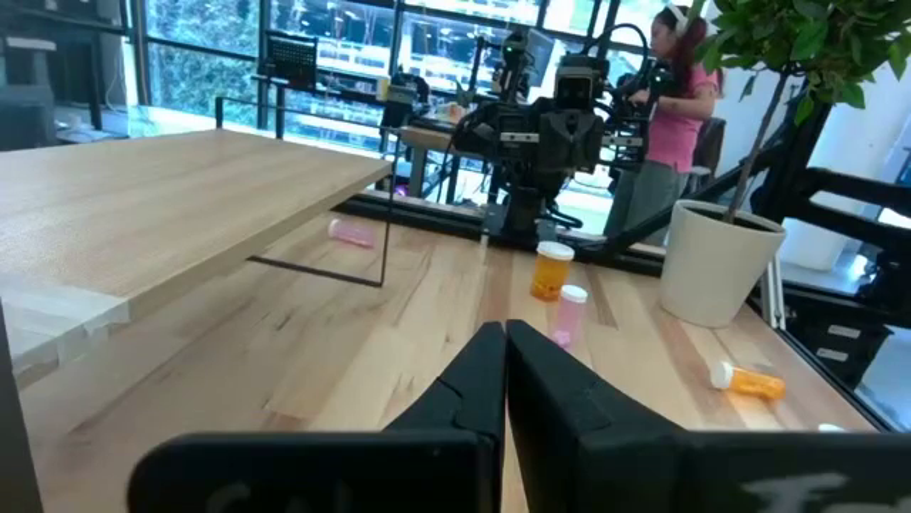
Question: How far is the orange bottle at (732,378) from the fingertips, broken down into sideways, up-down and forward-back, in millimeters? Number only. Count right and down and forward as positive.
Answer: +259, +209, +292

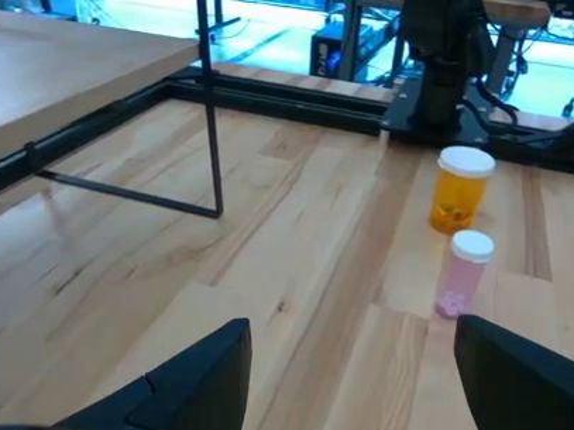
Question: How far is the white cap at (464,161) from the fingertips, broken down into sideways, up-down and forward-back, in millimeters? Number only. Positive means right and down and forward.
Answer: +117, -1, +290

